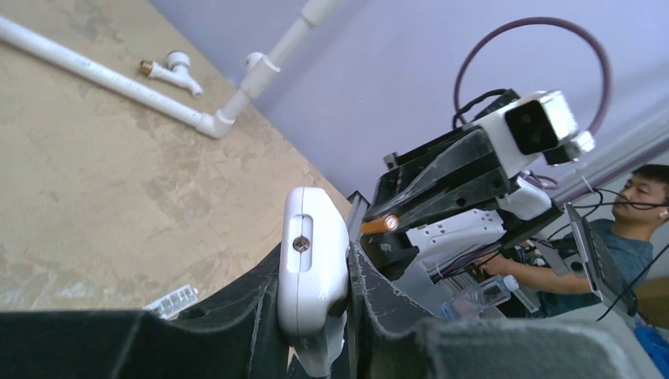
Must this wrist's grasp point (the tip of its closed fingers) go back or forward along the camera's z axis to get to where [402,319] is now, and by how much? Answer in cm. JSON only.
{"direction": "back", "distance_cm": 7.6}

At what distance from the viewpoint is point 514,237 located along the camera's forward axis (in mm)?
612

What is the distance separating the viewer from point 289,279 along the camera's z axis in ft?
0.333

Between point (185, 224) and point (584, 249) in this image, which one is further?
point (584, 249)

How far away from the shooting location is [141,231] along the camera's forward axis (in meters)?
0.401

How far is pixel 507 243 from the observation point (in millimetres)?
622

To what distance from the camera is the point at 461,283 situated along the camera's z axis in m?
1.013

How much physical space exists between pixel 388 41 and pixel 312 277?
0.710 meters

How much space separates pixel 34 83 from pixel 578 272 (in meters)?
1.070

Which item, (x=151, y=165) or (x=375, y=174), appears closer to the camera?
(x=151, y=165)

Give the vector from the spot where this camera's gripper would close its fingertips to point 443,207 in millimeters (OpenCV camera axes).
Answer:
(94, -12, 131)

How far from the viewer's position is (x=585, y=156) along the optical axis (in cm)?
75.8

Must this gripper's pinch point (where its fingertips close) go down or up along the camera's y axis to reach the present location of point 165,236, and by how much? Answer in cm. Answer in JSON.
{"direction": "down", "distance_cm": 3.1}

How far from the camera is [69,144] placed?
40.2cm

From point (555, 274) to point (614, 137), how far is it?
347 mm

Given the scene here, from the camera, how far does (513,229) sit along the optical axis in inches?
24.06

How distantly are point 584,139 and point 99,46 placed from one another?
66.7 centimetres

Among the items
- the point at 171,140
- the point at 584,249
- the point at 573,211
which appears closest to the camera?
the point at 171,140

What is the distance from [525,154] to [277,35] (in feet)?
2.085

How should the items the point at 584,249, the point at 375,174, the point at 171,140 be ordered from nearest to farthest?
the point at 171,140, the point at 584,249, the point at 375,174

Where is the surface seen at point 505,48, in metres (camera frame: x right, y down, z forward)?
(0.335, -0.291, 0.680)

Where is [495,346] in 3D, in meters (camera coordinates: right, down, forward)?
(0.015, 0.014, 0.032)

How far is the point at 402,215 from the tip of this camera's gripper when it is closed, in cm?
13.3

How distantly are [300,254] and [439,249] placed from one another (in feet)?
1.685

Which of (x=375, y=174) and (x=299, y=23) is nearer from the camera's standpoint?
(x=299, y=23)

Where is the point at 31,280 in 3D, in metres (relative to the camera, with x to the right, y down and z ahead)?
(-0.276, 0.079, 0.301)

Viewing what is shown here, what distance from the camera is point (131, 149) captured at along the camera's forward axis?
1.517ft
